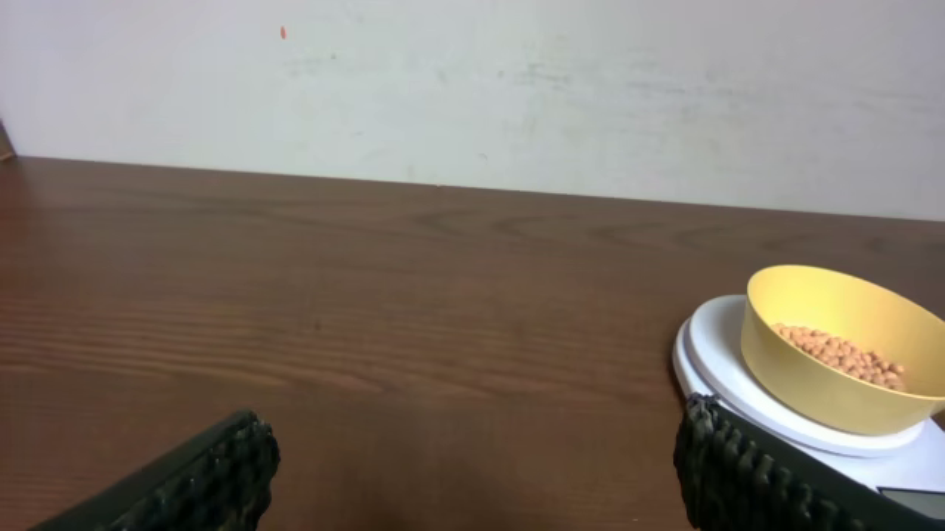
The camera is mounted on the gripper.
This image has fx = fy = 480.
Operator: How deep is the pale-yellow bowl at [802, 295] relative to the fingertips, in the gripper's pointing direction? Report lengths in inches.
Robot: 8.6 in
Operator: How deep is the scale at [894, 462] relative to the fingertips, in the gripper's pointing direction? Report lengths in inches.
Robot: 4.8 in
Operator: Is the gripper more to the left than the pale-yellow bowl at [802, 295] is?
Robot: yes
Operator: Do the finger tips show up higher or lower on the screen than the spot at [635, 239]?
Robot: lower
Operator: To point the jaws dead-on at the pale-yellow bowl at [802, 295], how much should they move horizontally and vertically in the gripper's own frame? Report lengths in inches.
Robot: right by 9.0 in and down by 3.6 in
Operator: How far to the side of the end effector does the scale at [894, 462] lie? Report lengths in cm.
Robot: right by 23.6 cm
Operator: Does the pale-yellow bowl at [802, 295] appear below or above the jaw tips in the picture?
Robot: above
